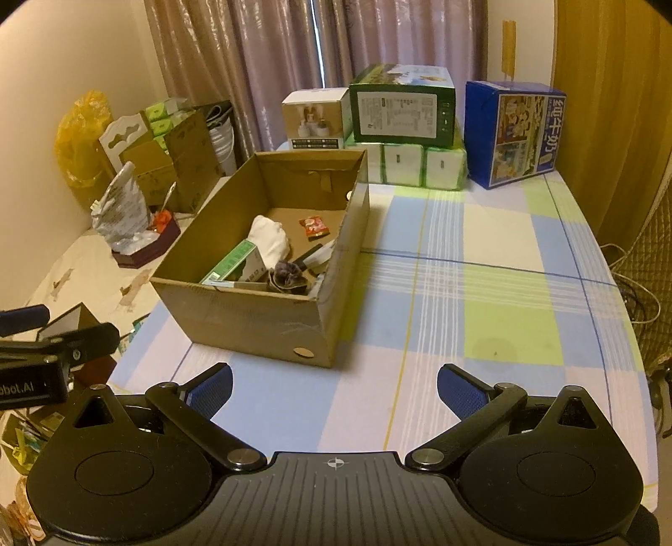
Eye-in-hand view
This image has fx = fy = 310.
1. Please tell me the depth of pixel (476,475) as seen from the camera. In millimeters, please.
48
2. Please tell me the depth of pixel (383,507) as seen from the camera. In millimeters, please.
44
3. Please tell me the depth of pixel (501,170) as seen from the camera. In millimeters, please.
579
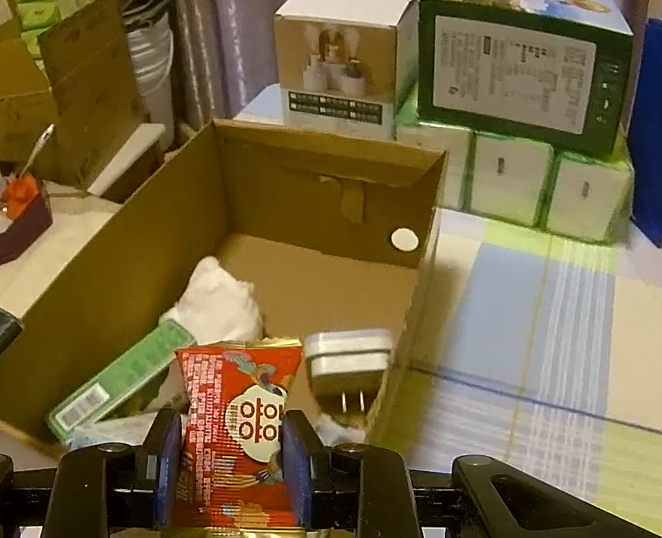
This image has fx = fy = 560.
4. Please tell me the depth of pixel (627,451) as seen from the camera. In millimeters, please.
375
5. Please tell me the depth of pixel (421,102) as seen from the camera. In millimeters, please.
538
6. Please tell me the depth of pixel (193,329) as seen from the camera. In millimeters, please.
425
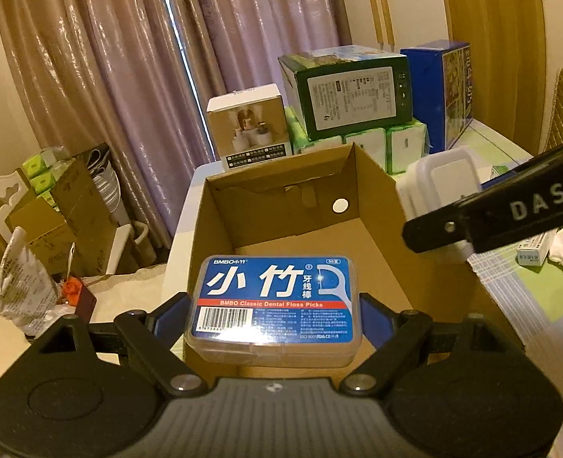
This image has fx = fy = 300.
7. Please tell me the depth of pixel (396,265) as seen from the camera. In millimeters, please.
340
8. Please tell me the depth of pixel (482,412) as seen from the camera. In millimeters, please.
42
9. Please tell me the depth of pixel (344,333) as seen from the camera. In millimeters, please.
120
